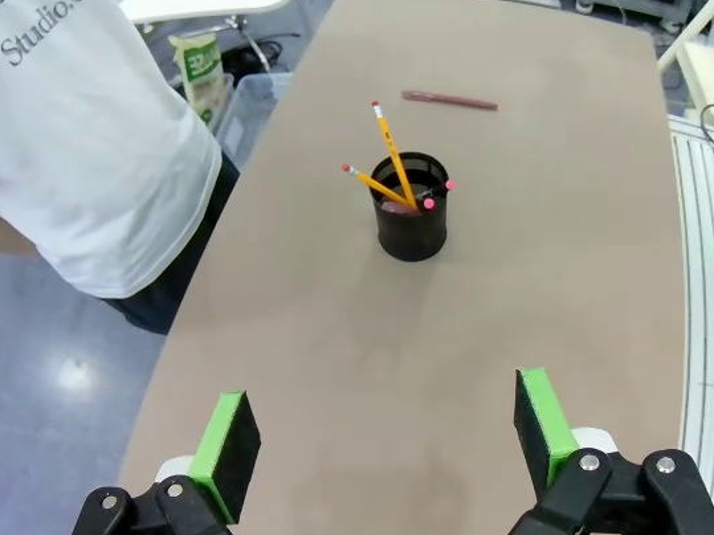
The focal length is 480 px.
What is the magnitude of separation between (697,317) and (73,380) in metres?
1.904

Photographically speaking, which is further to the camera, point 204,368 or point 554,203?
point 554,203

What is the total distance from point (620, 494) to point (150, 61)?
0.727 metres

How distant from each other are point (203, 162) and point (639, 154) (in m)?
0.680

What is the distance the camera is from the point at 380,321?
532mm

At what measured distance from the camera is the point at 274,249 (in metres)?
0.590

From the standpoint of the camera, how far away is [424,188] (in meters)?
0.530

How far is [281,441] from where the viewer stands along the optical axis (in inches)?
19.06

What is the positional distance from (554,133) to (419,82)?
0.218 meters

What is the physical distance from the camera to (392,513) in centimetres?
43.7

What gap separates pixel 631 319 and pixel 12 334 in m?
2.202

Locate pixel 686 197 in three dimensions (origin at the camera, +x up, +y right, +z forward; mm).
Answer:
(119, 571, 692)

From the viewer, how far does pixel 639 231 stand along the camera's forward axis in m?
0.536

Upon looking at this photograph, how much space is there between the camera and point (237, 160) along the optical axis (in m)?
1.833

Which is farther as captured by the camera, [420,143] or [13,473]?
[13,473]

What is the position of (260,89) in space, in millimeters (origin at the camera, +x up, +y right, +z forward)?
(751, -415, 1918)

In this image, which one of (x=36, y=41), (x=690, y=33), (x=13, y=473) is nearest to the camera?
(x=36, y=41)

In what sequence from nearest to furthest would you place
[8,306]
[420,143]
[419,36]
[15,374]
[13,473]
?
[420,143] < [419,36] < [13,473] < [15,374] < [8,306]

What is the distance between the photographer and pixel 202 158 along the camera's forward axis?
29.90 inches

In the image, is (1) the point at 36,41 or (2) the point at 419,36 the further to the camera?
(2) the point at 419,36

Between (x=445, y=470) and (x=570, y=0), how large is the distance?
2647mm

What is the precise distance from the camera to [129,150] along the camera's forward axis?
60.1cm

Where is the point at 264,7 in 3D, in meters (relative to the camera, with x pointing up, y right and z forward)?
(0.522, -0.192, 0.859)
